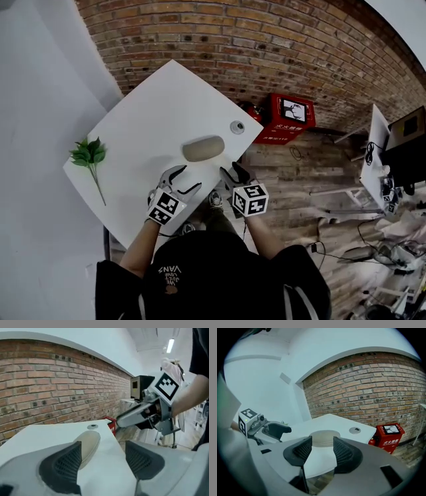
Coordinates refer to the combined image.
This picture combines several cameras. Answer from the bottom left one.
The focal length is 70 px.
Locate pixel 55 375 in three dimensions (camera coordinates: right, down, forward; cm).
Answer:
(-44.1, -32.0, 51.0)

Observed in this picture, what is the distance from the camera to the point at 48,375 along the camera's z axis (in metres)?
0.461

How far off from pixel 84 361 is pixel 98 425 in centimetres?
77.8

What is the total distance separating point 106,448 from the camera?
248mm

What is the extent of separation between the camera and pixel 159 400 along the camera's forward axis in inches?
5.39

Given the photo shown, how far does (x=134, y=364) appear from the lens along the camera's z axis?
2.013 metres

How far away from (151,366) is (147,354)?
0.712m

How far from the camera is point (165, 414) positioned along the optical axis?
135 mm

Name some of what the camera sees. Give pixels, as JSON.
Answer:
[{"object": "case", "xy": [88, 443]}]

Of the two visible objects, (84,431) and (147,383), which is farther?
(147,383)

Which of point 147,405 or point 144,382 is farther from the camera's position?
point 144,382

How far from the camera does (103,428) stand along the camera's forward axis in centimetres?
40.1

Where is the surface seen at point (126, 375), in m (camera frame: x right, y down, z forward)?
(0.652, -1.044, 1.841)

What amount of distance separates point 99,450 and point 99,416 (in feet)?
2.797

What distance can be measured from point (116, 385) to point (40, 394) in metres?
1.332

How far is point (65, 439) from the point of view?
0.295m

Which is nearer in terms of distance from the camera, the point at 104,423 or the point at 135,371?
the point at 104,423

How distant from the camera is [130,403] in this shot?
1.678 m
